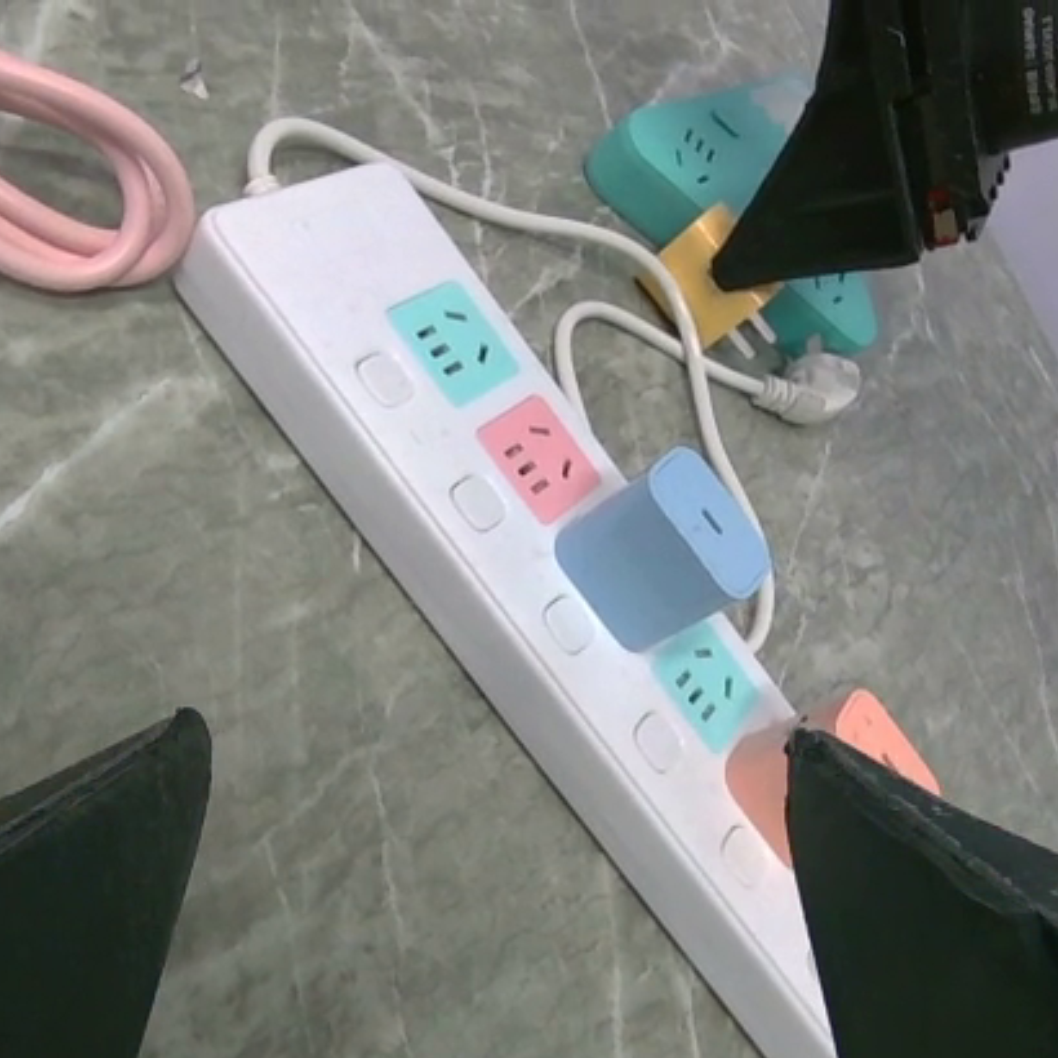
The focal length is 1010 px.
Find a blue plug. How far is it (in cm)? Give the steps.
Position in the image: (661, 548)
Endpoints: (591, 606), (737, 504)
Apparent size = sqrt((737 - 591)^2 + (606 - 504)^2) = 178 px
Physical size ≈ 4.9 cm
Depth = focal length * physical size / apparent size = 1010 * 4.9 / 178 = 27.8 cm
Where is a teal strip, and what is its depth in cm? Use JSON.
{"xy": [703, 158], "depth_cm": 41.7}
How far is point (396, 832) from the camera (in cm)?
26.0
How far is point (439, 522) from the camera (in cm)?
26.7
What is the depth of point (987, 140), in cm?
31.8
